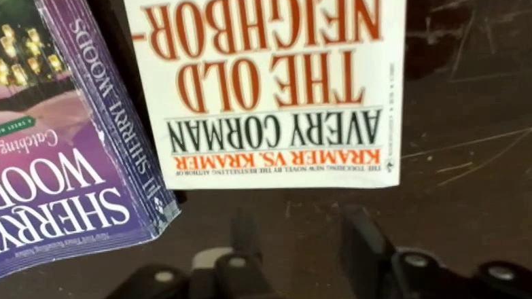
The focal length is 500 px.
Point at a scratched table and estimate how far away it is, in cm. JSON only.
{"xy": [513, 215], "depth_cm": 22.7}
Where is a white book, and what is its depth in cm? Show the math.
Location: (271, 66)
Endpoints: (136, 60), (403, 60)
Apparent size = 403 - 136 = 267 px
True size ≈ 10.9 cm
Depth = focal length * true size / apparent size = 500 * 10.9 / 267 = 20.4 cm
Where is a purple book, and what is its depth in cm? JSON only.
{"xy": [24, 134], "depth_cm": 23.3}
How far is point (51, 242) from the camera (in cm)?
26.5
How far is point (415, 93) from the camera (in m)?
0.21
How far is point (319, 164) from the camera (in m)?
0.22
